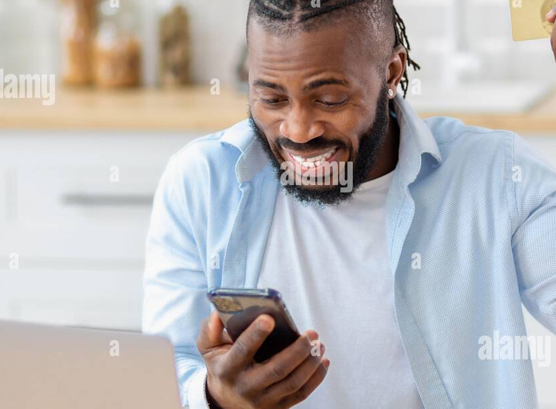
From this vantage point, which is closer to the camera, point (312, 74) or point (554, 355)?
point (312, 74)

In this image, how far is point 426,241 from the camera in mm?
1280

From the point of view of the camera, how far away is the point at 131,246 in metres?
2.31

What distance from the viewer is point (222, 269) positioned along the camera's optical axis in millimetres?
1311

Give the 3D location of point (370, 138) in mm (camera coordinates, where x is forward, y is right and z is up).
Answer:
(1263, 110, 78)

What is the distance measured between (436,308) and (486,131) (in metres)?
0.25

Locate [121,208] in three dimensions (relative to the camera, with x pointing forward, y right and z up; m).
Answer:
(2.30, -0.33, -0.01)

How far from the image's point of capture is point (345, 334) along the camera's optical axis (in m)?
1.28

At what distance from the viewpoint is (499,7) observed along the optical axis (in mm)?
2625

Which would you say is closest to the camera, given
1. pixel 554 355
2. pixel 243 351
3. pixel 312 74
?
pixel 243 351

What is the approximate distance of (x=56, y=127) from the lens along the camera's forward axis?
228cm

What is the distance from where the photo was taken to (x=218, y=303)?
0.96 m

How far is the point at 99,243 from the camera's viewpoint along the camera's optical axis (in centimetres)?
232

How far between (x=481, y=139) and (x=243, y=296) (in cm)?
52

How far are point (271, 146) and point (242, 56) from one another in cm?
138

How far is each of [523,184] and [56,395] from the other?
672mm

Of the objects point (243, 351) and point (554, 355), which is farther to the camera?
point (554, 355)

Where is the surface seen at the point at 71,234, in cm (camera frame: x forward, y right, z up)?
(233, -45, -6)

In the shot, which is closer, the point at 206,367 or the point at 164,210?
the point at 206,367

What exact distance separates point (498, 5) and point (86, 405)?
205cm

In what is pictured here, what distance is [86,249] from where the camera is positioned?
233 cm

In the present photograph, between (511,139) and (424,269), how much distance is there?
20 cm

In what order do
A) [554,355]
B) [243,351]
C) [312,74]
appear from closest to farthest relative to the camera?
[243,351] < [312,74] < [554,355]
